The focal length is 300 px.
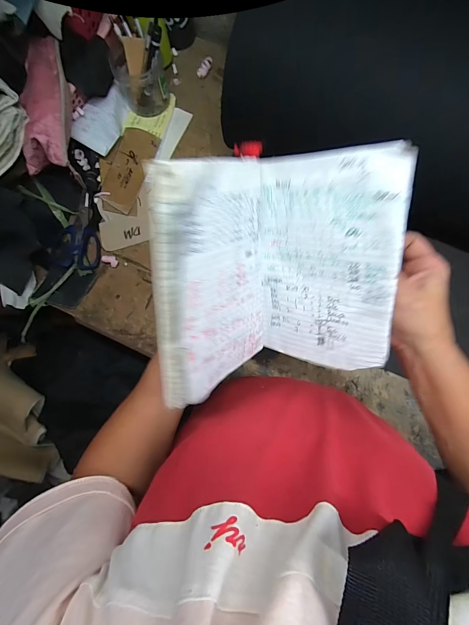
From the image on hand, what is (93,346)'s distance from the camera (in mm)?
697

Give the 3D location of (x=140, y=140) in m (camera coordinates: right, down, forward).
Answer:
(-0.181, -0.331, 0.575)

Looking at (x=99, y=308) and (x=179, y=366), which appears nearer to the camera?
(x=179, y=366)

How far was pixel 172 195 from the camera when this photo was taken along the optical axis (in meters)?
0.18

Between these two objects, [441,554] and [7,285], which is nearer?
[441,554]

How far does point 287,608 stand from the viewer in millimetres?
125

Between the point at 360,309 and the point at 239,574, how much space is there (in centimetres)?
21.4

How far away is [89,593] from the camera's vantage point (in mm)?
151

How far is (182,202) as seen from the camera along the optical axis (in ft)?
0.61

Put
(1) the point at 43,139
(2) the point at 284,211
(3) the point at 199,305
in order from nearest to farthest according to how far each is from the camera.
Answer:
(3) the point at 199,305
(2) the point at 284,211
(1) the point at 43,139

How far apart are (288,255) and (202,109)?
47.1 cm

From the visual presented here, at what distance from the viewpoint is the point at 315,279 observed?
0.947 ft

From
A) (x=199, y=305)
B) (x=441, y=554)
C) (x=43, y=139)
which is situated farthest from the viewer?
(x=43, y=139)

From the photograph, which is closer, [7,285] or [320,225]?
[320,225]

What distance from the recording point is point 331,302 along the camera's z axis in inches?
11.31

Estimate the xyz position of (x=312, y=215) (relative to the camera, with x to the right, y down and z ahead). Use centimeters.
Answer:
(6.7, -8.4, 25.7)

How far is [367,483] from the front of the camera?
19.6 centimetres

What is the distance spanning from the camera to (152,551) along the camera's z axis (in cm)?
16.3

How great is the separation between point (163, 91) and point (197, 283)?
0.53 m

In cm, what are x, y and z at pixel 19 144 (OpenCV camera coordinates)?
(-33.2, -25.9, 46.1)

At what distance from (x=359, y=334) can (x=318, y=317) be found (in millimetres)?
41

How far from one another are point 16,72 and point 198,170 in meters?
0.62

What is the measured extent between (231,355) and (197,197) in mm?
160
